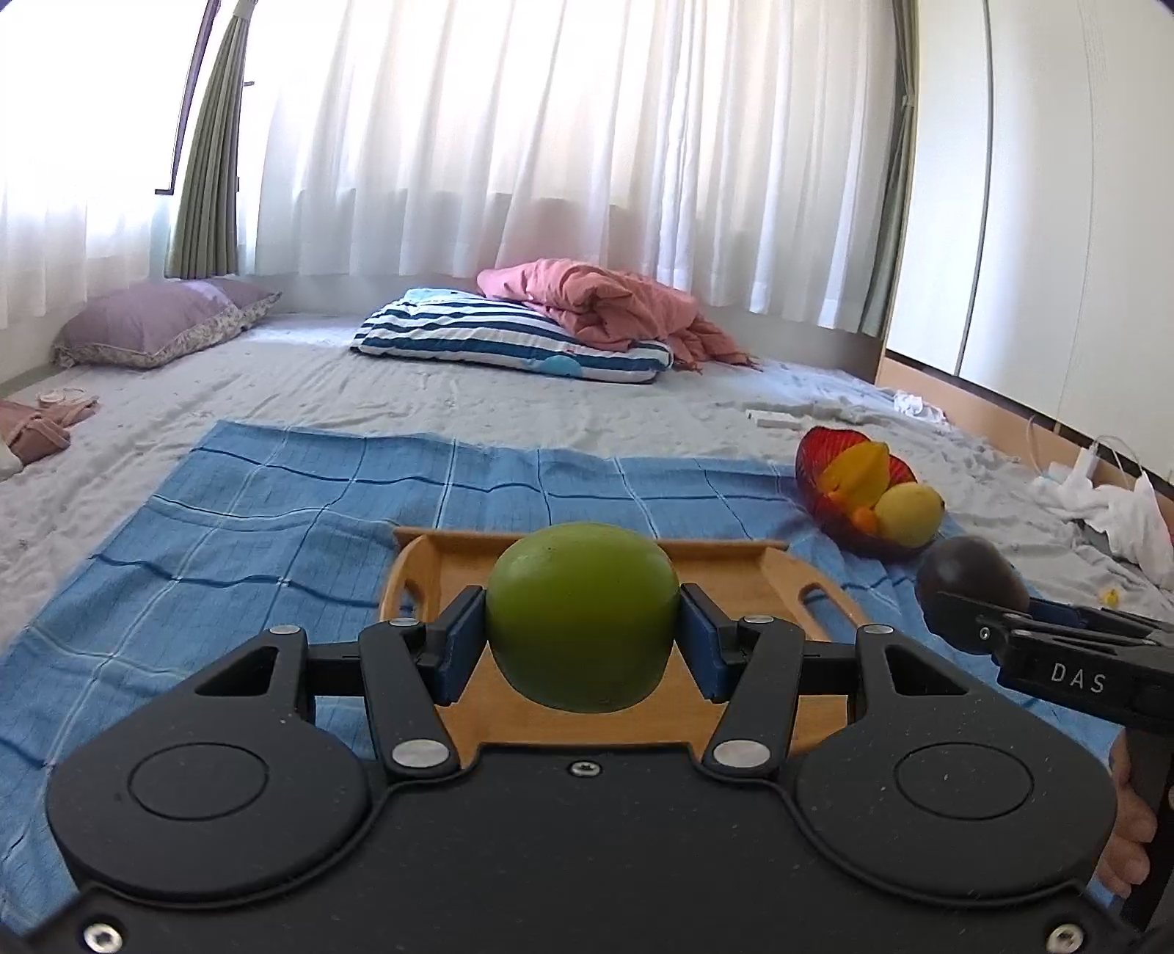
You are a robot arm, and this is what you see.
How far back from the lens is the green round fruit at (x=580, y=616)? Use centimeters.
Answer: Roughly 12 cm from the viewpoint.
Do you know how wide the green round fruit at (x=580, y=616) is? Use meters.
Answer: I'd say 0.05 m.
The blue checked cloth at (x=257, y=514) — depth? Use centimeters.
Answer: 44 cm or so.
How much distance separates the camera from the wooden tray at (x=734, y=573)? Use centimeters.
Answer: Around 48 cm.
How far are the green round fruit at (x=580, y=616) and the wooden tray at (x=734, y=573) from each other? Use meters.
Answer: The distance is about 0.39 m.
